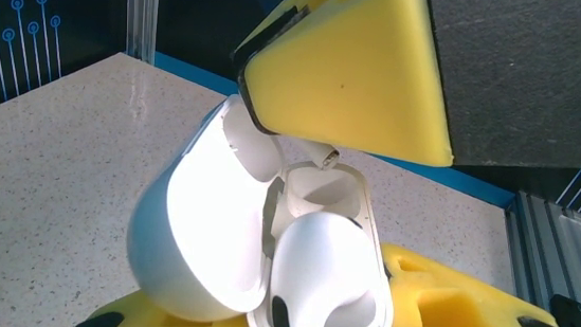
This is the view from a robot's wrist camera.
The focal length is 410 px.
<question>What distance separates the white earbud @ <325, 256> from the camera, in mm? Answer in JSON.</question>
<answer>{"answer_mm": 59}</answer>
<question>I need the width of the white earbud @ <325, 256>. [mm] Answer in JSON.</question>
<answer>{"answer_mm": 18}</answer>
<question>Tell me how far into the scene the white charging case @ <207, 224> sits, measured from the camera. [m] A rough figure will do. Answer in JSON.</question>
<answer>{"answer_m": 0.06}</answer>
